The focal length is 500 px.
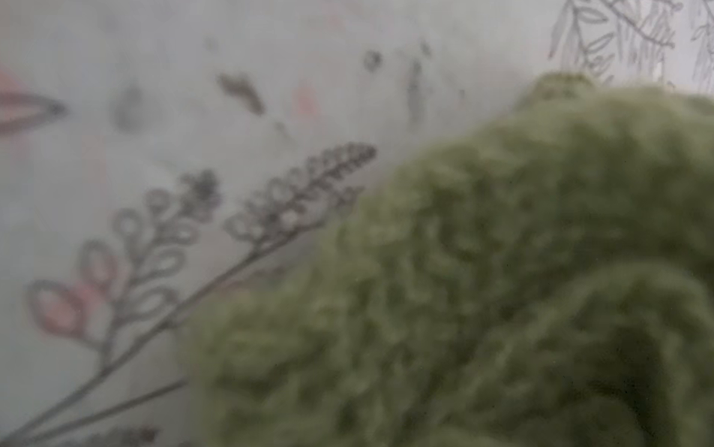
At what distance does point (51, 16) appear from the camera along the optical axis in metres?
0.038

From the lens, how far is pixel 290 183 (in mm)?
54

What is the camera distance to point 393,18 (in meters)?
0.056

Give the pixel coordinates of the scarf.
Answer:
(633, 408)

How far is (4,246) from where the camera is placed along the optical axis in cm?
4.0

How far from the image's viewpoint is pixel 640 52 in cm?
9.7

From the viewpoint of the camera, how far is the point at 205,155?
0.047m

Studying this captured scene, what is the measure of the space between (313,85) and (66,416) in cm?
3.5

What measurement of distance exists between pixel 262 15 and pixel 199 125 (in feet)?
0.034

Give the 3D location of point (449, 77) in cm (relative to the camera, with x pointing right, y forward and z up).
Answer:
(1.2, 6.4, 1.7)

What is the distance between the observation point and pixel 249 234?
52 millimetres

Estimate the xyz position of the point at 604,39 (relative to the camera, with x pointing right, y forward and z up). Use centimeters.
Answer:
(4.3, 8.6, 3.0)

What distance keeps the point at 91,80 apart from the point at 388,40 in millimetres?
29

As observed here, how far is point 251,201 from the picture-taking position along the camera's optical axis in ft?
0.169
